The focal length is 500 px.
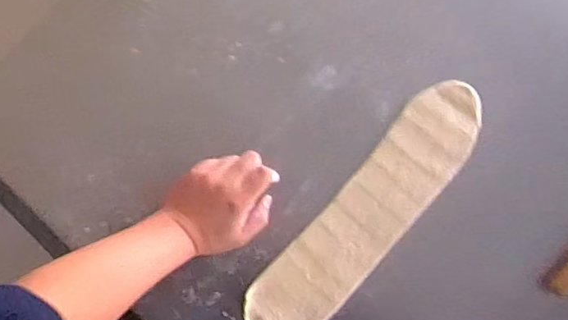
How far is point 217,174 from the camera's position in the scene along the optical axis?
58.1cm

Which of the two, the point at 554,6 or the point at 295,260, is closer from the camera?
the point at 295,260

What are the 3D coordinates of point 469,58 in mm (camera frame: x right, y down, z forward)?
(342, -187, 973)

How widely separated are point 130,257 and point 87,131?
0.19 m

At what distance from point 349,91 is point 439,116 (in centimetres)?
12.1

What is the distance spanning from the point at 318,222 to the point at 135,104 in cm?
28.0

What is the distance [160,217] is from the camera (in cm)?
56.8

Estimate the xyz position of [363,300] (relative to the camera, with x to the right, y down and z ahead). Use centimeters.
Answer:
(10.2, 18.3, 64.8)

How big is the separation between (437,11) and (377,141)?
45.9 cm

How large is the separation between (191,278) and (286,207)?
15.3 cm

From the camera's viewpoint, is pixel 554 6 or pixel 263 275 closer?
pixel 263 275

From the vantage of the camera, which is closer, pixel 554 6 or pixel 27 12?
pixel 27 12

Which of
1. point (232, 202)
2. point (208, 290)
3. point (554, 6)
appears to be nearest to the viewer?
point (232, 202)

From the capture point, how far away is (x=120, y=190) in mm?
625

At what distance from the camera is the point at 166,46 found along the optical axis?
62.3 cm

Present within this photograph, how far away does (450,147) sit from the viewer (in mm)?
661

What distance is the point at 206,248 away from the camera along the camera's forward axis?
577 millimetres

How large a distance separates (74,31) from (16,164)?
182 mm

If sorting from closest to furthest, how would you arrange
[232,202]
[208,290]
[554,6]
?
[232,202] < [208,290] < [554,6]

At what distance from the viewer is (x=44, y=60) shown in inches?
23.58

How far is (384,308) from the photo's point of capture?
0.65m

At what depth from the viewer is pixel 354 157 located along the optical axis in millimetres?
647

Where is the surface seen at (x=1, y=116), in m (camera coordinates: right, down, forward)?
(-0.351, -0.054, 0.595)
